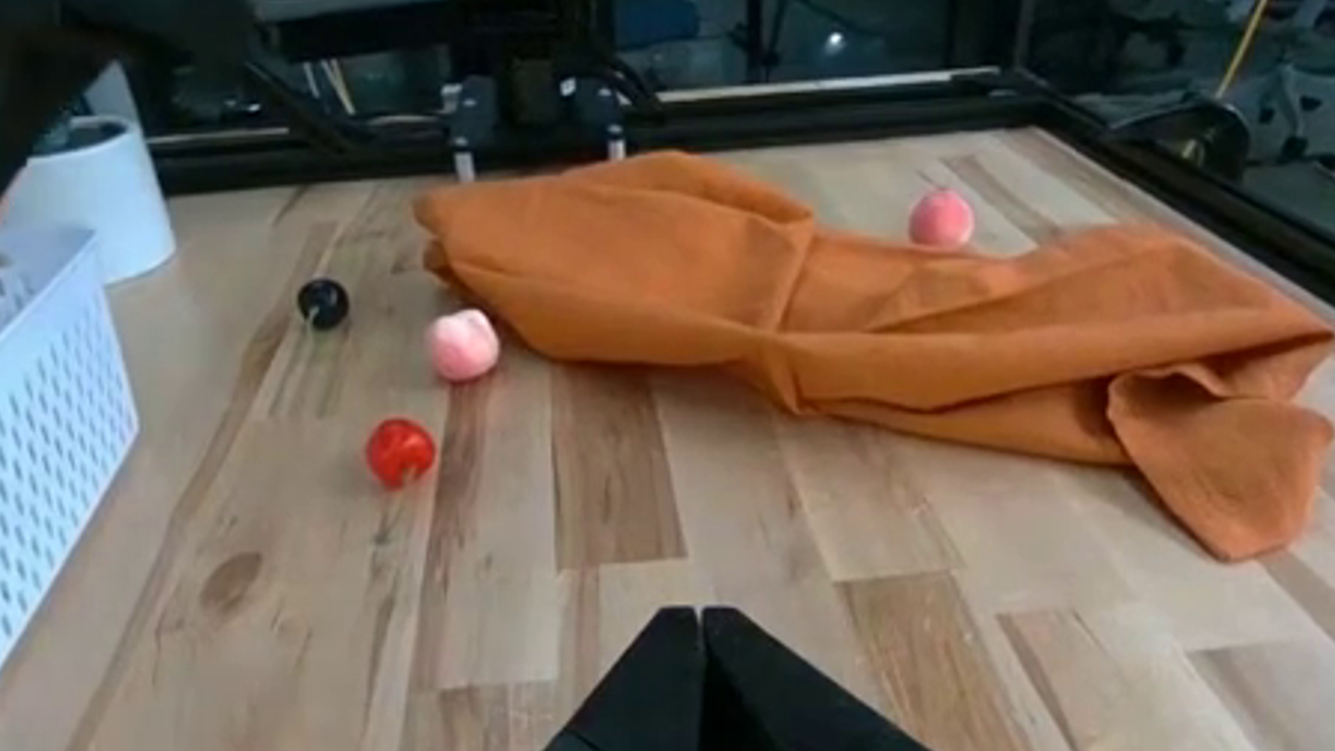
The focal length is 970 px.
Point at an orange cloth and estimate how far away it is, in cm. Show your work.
Position in the image: (928, 302)
Endpoints: (483, 181), (1334, 436)
Span in pixels = √((1334 - 483)² + (436 - 181)²) = 888 px
Physical span ≈ 37.9 cm
Distance = focal length · physical span / span in pixels = 970 · 37.9 / 888 = 41.4 cm
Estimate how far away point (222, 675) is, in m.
0.294
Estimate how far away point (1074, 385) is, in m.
0.358
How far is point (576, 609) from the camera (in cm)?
30.9
